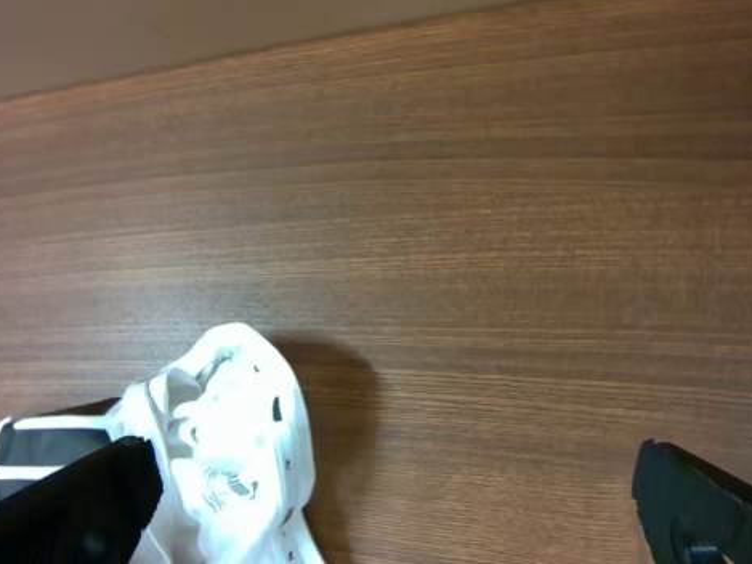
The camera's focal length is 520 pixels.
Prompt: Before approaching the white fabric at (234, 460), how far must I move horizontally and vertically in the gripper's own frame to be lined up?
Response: 7.6 centimetres to the left and 10.8 centimetres down.

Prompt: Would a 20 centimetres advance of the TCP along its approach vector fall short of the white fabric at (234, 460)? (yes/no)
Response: No.

